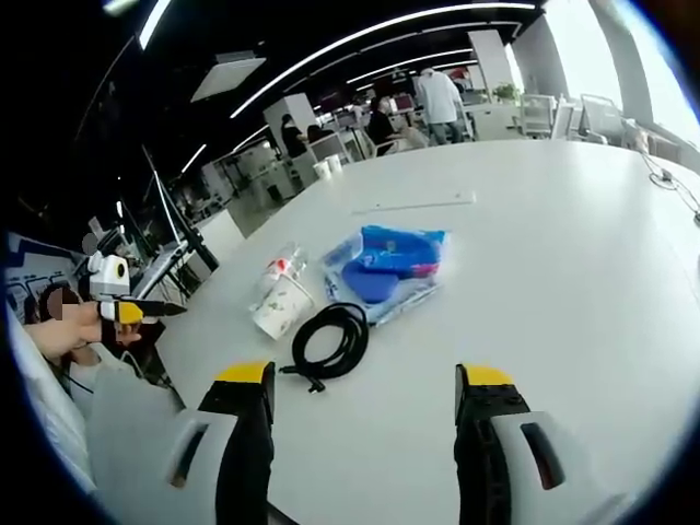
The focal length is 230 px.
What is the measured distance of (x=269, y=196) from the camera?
455.3 centimetres

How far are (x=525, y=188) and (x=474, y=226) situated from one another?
0.670 feet

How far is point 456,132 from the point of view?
218.5 cm

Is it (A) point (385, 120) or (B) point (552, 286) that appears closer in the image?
(B) point (552, 286)

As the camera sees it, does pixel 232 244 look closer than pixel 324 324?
No

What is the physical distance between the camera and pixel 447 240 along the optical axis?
36.6 cm

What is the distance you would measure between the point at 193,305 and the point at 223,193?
537.0cm

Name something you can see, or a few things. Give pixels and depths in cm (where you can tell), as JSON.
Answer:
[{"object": "white paper cup", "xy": [282, 307], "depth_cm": 30.4}, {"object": "blue plastic bag", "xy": [388, 268], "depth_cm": 33.2}, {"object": "coiled black cable", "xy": [335, 339]}, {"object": "thin strip", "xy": [416, 202], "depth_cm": 51.3}, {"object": "clear plastic bottle", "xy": [279, 268]}, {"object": "white table", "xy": [569, 252]}]

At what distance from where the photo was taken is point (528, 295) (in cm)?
22.5

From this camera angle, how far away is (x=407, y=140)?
2.385 m

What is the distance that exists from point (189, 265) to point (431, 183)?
255.6cm

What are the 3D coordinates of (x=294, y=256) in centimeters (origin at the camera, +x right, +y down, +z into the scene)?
(-12.7, -1.7, 42.3)

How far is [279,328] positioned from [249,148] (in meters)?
5.893

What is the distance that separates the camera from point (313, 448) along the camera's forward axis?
0.176 meters

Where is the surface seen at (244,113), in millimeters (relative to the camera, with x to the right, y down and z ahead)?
(-2961, -3845, 4329)

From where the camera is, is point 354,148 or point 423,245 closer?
point 423,245

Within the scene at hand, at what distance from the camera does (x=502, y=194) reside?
1.375ft

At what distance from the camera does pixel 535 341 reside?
0.592 ft
